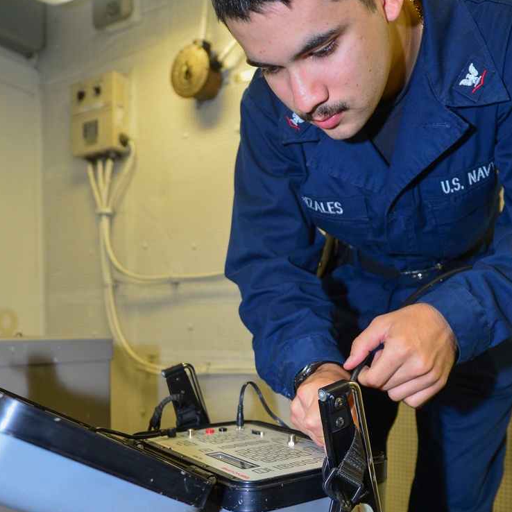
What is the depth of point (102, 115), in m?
2.201
